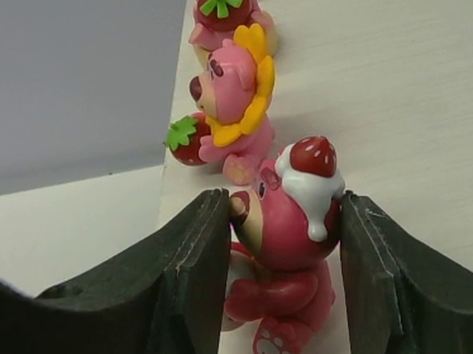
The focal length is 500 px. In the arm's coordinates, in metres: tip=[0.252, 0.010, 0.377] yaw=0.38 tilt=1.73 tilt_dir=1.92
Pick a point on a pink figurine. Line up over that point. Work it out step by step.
Pink figurine: at (287, 226)
Spot straight below the gripper: (277, 179)
Error right in the image ≈ 0.005 m
Error up in the image ≈ -0.025 m
Image right, in the arm's axes = (cos(yaw), sin(yaw)) = (cos(0.38), sin(0.38)) = (0.929, 0.371)
Image up, in the arm's axes = (-sin(yaw), cos(yaw)) = (-0.371, 0.929)
Move = error right * image right + error up * image up = 0.005 * (0.929, 0.371) + (-0.025) * (-0.371, 0.929) = (0.014, -0.021) m
Target = tip + move = (0.252, 0.010) + (0.014, -0.021) = (0.266, -0.011) m
Length of the move = sqrt(0.014^2 + (-0.021)^2) = 0.025 m
Lined up to begin with (within 0.02 m)? 0.025 >= 0.02, so no
